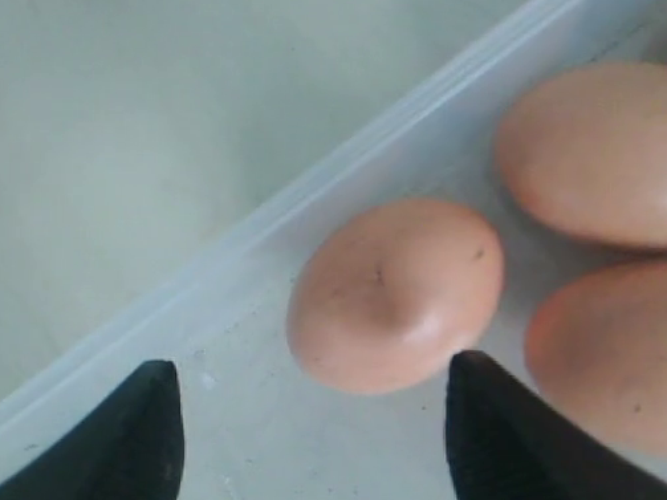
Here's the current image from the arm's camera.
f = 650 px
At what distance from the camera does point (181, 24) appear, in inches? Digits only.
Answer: 8.4
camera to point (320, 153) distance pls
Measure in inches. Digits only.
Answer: 8.0
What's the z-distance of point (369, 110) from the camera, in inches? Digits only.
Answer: 7.9
